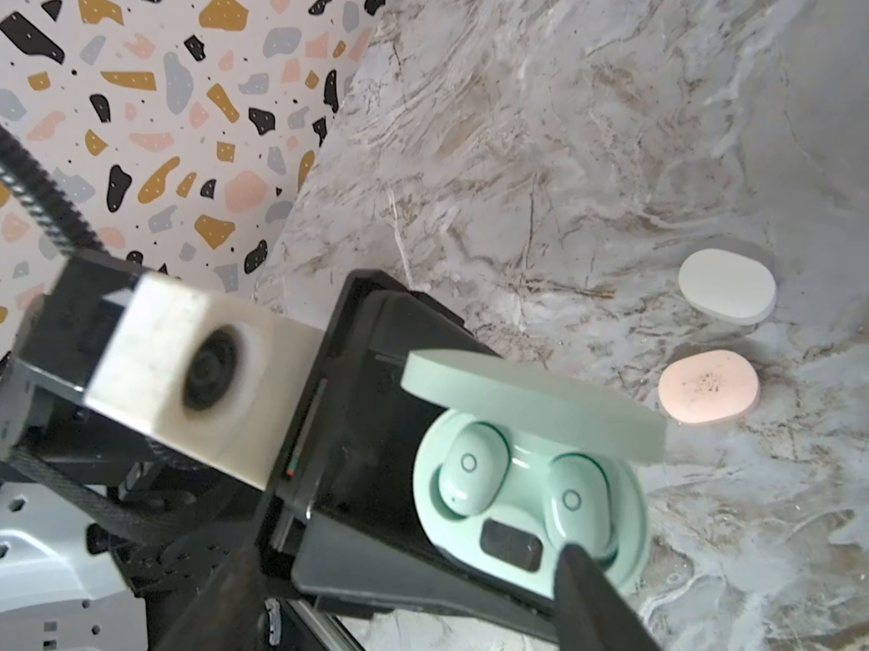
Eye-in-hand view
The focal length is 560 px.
1. Assuming grippers parked at each side edge of the image and the closer one picks things up, will the left gripper pick up the pink case near 708,387?
[A] no
[B] yes
[A] no
2. To hide the part of the white case near 726,285, which half of the photo should you cover, the right or left?
[A] right
[B] left
[A] right
3. Which way should the wrist camera pan, right or left, to bring the pink case near 708,387 to the middle of the image?
[A] right
[B] left
[A] right
